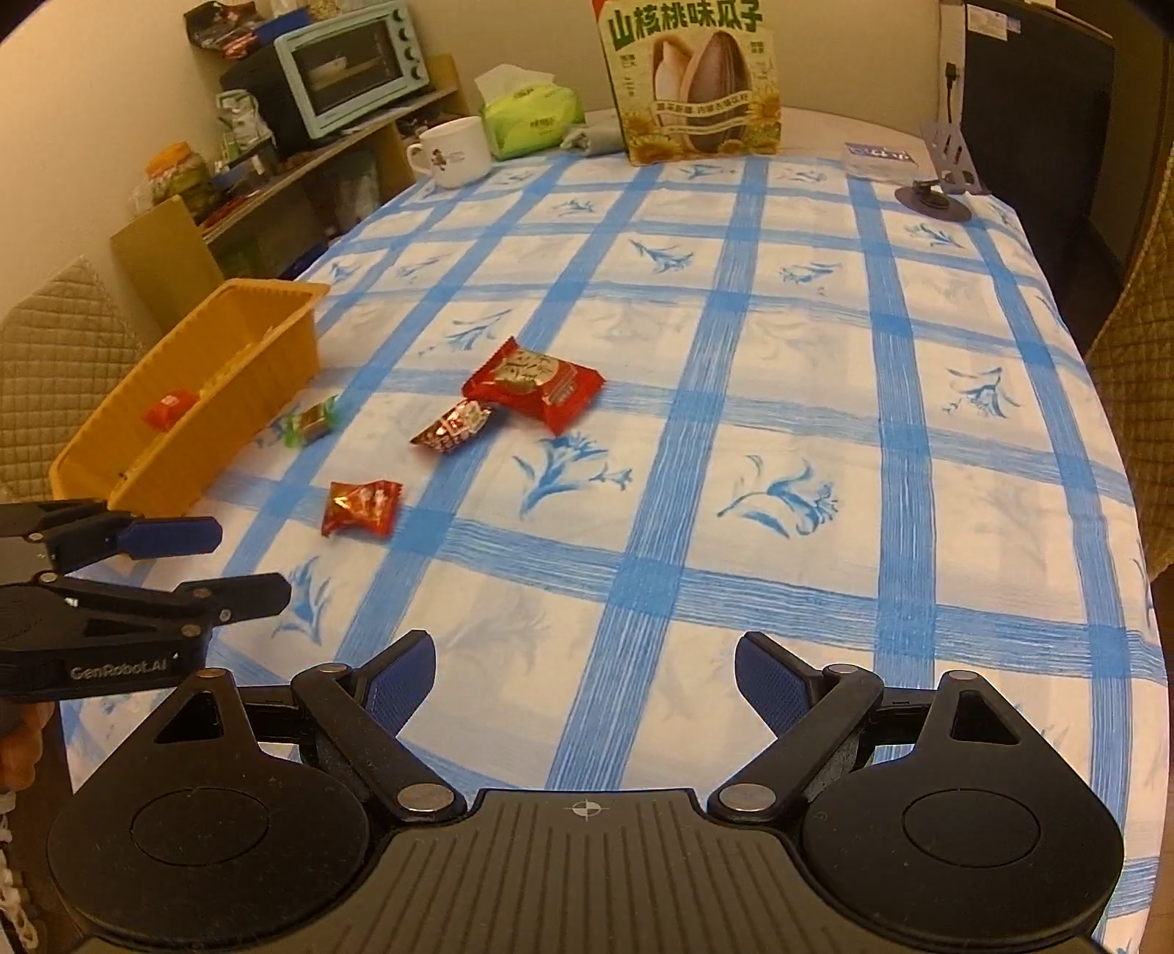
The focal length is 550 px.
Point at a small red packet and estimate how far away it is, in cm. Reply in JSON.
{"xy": [362, 505], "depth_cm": 28.0}
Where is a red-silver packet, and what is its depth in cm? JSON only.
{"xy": [451, 428], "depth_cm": 30.1}
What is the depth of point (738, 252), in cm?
39.5
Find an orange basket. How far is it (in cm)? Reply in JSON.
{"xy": [219, 410], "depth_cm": 32.0}
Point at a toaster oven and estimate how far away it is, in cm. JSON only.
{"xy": [344, 66], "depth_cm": 91.6}
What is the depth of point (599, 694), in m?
0.213
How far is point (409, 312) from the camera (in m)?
0.425
